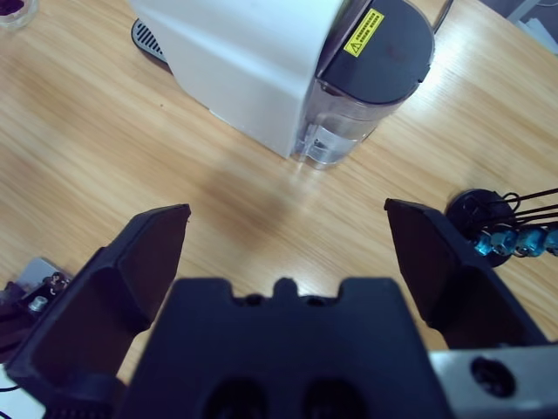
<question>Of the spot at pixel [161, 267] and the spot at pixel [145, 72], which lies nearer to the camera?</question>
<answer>The spot at pixel [161, 267]</answer>
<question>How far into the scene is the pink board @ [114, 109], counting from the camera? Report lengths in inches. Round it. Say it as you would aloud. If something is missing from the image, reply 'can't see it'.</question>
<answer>can't see it</answer>
